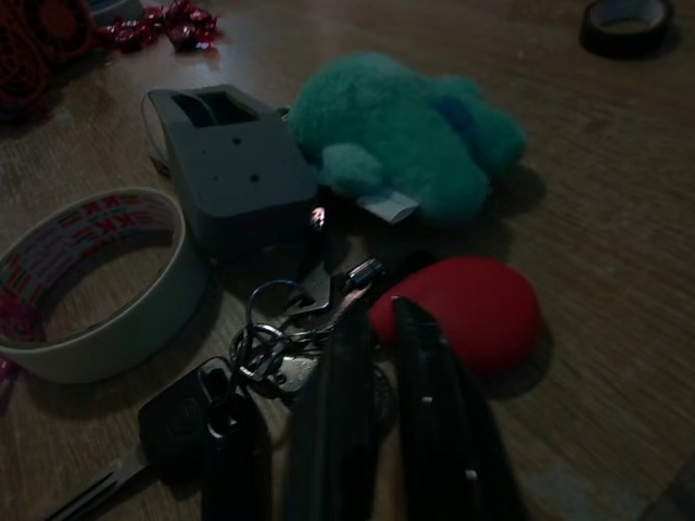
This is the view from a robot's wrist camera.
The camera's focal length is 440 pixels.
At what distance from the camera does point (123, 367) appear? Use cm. 15.6
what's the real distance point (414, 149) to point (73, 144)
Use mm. 244
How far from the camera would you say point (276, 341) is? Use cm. 15.2
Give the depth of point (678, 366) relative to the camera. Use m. 0.124
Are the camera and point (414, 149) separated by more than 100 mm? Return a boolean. true
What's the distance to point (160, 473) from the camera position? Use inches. 5.0
